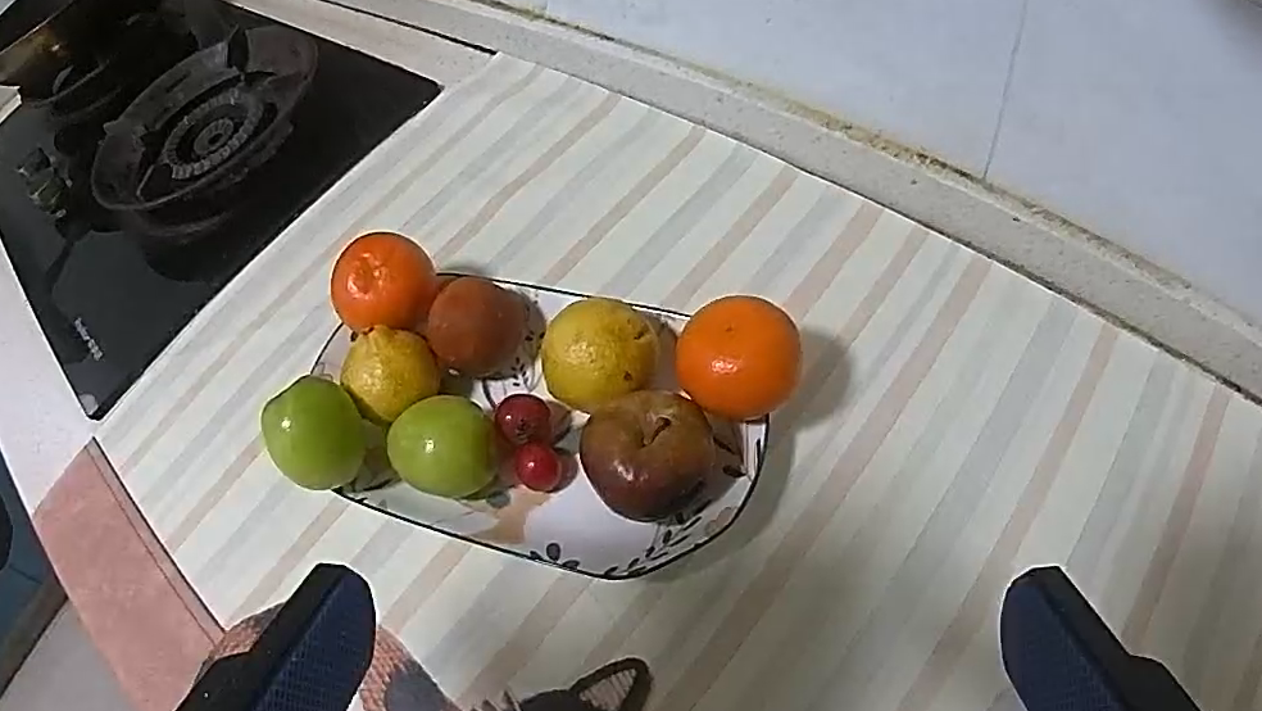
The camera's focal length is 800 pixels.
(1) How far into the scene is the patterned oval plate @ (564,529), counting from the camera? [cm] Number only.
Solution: 39.9
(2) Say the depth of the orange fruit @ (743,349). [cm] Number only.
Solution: 37.3
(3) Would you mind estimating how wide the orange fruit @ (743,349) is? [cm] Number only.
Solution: 6.0
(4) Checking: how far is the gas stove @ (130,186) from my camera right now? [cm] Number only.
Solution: 58.1
